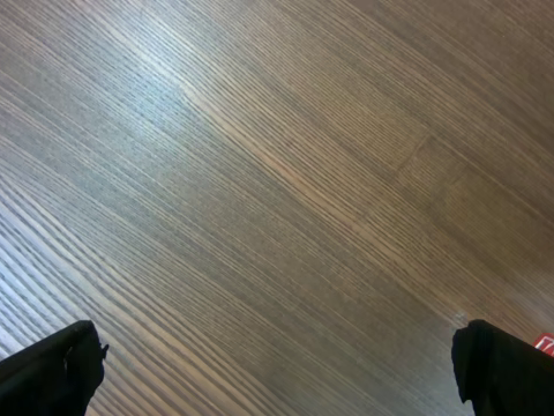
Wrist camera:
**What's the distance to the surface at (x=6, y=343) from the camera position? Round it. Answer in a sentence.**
The camera sees the surface at (x=6, y=343) at a depth of 0.26 m.

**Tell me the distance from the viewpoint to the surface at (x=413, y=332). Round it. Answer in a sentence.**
The scene depth at the surface at (x=413, y=332) is 0.28 m.

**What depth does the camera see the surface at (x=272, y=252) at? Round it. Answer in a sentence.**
The surface at (x=272, y=252) has a depth from the camera of 0.27 m.

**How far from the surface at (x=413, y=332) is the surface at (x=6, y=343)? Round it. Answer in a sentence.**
Going straight from the surface at (x=6, y=343) to the surface at (x=413, y=332) covers 0.29 m.

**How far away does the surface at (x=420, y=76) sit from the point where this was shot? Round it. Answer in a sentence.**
In camera coordinates, the surface at (x=420, y=76) has a depth of 0.28 m.

